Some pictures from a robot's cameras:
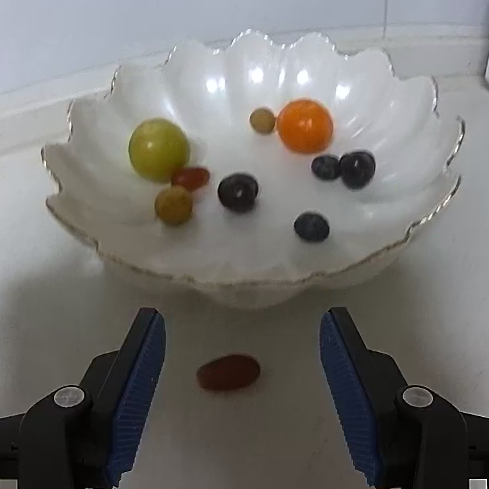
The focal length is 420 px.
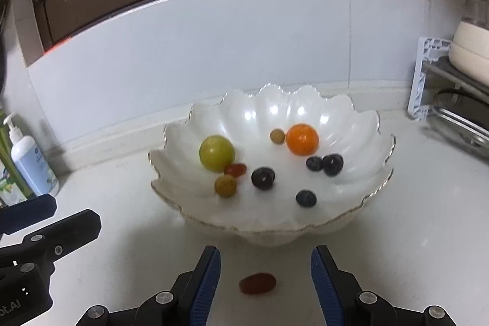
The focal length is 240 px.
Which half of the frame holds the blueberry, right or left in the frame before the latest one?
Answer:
right
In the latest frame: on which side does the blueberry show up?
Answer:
right
